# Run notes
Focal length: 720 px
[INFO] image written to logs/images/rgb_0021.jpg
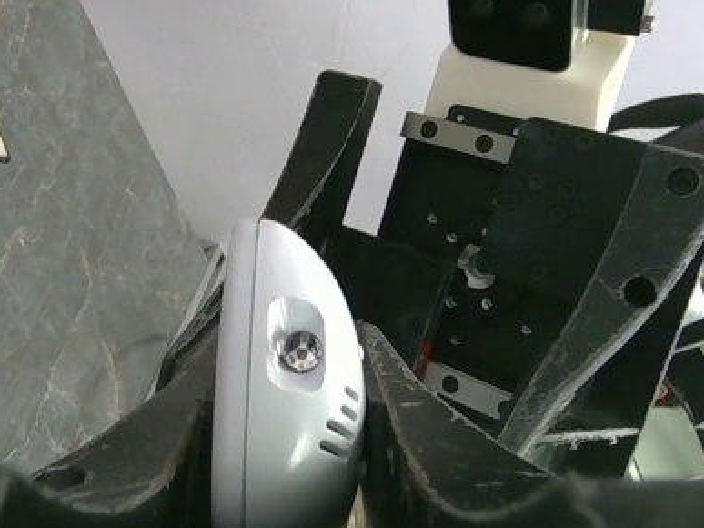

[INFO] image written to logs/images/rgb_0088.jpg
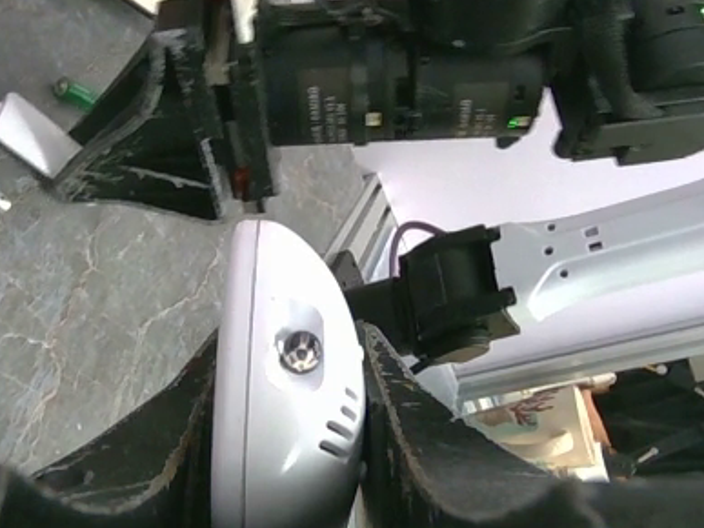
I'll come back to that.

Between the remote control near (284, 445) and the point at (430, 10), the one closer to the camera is the remote control near (284, 445).
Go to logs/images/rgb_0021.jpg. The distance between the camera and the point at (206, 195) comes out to 792 millimetres.
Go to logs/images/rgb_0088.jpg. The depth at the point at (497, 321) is 496 millimetres.
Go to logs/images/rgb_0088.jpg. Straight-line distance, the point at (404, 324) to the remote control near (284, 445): 451 millimetres.
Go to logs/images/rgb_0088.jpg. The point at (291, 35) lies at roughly 266 millimetres from the camera.
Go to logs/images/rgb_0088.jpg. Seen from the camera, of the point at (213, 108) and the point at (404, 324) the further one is the point at (404, 324).
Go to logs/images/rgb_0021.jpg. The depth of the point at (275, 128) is 767 millimetres.
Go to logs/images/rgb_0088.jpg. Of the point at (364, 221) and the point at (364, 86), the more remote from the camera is the point at (364, 221).
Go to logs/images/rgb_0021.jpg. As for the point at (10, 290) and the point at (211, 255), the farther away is the point at (211, 255).
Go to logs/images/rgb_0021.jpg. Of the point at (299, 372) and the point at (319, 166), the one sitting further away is the point at (319, 166).
